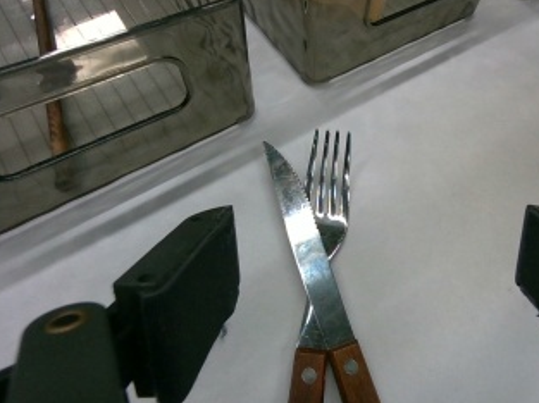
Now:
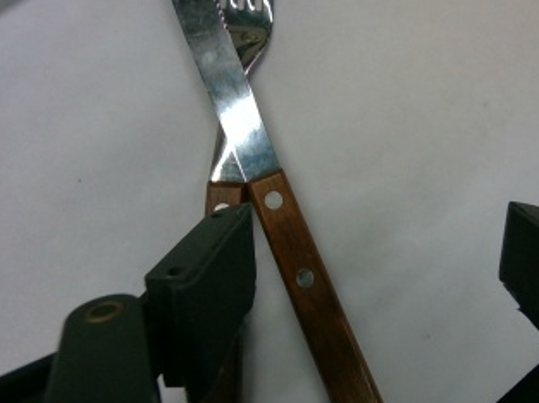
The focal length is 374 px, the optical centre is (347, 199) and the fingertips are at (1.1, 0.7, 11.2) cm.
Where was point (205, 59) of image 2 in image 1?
[301, 249]
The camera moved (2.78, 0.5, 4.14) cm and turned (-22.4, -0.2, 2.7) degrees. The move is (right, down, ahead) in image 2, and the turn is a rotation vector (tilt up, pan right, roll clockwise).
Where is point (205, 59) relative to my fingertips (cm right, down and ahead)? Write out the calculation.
In image 1: (301, 249)
Lens distortion: small
Without the rotation = (301, 249) rotated by (22.4, 0.2, -2.7) degrees = (300, 103)
Parallax in x = 300 − 205 = 95 px
Pixels from centre = 300 − 347 = -47 px
Depth = (focal length × move right − pixels from centre × move ahead) / parallax = (374 × 2.78 − (-47) × 4.14) / 95 = (1039.72 − (-194.58)) / 95 = 1234.3 / 95 = 13.0 cm
Right of the camera = (x − centre x) × depth / focal length = (205 − 347) × 13.0 / 374 = -4.9 cm
Down from the camera = (y − centre y) × depth / focal length = (59 − 199) × 13.0 / 374 = -4.9 cm
Offset = (right, down, depth) − fingertips = (-4.9, -4.9, 13.0) − (1.1, 0.7, 11.2) = (-6.0, -5.6, 1.8) cm
Is that point where the fingertips would close? no
